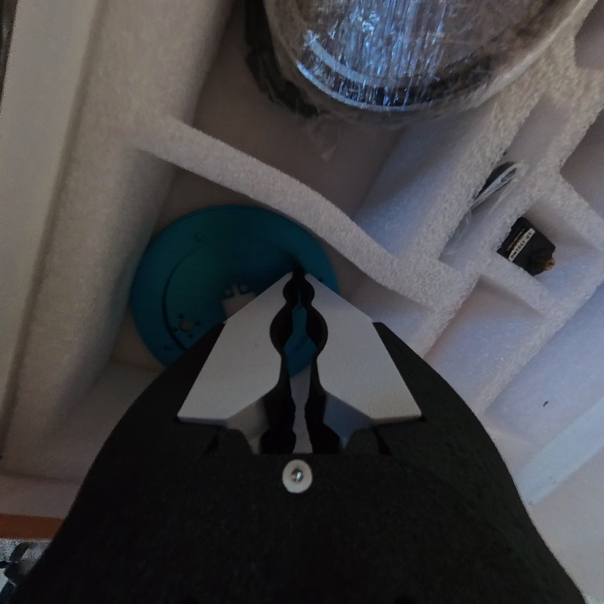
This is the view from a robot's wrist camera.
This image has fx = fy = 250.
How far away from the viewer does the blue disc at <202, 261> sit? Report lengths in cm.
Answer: That's 13.7 cm.
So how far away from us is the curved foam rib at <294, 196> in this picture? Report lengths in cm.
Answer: Its depth is about 8.1 cm.
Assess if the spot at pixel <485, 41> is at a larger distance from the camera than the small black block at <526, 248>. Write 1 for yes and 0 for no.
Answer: 0
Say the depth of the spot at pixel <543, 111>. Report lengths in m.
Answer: Roughly 0.086 m from the viewpoint.
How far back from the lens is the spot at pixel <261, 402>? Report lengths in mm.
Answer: Close to 68 mm.
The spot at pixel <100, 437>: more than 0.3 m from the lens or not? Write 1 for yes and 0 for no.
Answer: 0
